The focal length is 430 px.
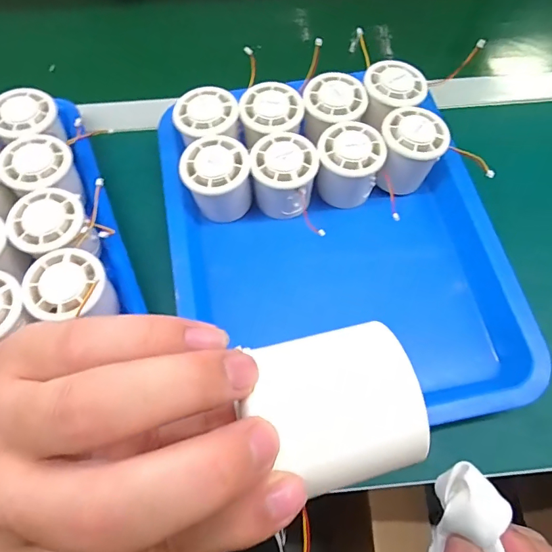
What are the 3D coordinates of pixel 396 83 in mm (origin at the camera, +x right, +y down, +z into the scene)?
(108, -172, 388)

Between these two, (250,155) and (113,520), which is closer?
(113,520)

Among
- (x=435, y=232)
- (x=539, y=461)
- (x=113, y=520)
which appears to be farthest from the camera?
(x=435, y=232)

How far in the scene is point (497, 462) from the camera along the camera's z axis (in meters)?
0.322

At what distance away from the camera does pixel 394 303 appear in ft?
1.258

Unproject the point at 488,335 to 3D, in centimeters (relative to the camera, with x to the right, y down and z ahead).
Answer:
(16.8, 4.7, 34.4)

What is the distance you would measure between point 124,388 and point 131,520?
0.028m

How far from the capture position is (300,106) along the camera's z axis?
38.6 centimetres

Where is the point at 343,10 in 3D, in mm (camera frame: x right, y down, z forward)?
(90, -355, 580)

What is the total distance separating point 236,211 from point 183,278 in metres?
0.083

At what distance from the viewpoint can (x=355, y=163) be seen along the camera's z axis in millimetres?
360

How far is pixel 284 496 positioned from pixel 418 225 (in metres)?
0.311

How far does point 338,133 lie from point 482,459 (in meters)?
0.280

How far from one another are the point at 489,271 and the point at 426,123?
0.135m

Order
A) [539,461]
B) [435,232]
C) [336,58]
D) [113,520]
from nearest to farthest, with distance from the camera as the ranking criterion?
[113,520], [539,461], [435,232], [336,58]

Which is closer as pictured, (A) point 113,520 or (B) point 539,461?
(A) point 113,520

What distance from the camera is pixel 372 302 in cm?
38.8

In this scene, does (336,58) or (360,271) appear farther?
(336,58)

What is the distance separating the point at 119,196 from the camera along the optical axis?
430 mm

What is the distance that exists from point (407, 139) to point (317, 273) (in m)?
0.138

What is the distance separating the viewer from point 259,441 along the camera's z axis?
118 mm

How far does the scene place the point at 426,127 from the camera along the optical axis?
0.367 metres

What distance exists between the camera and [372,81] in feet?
1.288
